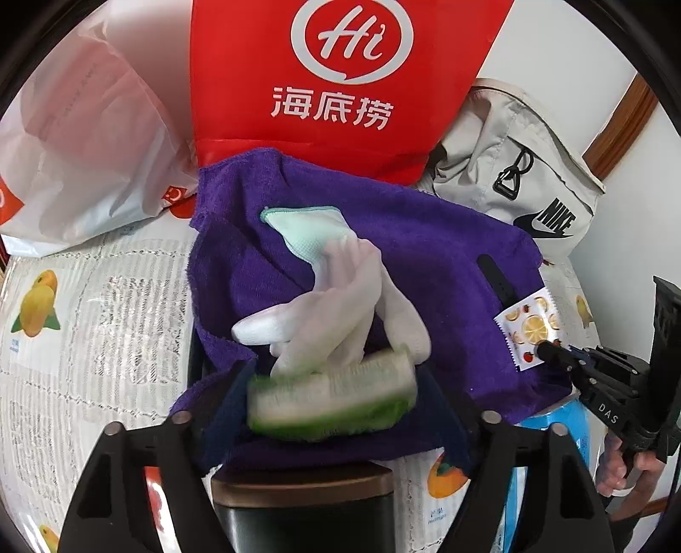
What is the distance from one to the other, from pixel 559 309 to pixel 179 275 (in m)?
0.462

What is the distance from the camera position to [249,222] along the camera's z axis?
0.595ft

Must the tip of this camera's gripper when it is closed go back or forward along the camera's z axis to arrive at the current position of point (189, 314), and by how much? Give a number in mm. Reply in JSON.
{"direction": "forward", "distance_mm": 29}

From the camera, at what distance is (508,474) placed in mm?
45

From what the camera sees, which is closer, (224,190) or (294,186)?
(224,190)

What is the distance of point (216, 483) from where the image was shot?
0.250 feet

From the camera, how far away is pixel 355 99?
0.160m

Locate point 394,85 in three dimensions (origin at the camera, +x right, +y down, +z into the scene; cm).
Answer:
(4.5, -16.2, 15.0)

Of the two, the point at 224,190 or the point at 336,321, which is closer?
the point at 336,321

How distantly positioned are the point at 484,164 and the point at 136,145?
0.326m

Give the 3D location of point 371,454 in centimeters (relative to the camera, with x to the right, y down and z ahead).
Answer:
(1.8, 8.2, 11.5)

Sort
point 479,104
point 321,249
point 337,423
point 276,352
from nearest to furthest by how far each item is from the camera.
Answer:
point 337,423, point 276,352, point 321,249, point 479,104

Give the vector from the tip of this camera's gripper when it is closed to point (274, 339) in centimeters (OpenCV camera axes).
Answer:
(-3.2, -1.1, 0.5)

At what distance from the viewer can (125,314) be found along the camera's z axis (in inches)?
5.67

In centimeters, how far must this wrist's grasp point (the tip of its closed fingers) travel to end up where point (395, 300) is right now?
4.7

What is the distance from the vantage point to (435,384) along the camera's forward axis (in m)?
0.090

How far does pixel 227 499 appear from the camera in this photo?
72mm

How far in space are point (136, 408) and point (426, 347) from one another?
0.184 meters

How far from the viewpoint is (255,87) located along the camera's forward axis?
0.139m

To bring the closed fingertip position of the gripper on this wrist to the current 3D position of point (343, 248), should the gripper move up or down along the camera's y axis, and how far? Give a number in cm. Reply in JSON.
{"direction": "up", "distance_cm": 6.3}

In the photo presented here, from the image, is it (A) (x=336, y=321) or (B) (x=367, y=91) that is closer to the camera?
(A) (x=336, y=321)

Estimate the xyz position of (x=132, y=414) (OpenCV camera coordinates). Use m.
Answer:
(-0.132, 0.077, 0.118)

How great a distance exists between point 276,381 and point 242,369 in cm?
1.5

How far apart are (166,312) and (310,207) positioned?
136mm

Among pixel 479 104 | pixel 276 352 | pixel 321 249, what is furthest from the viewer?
pixel 479 104

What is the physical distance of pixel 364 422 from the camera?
102 mm

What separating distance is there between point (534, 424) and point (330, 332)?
180mm
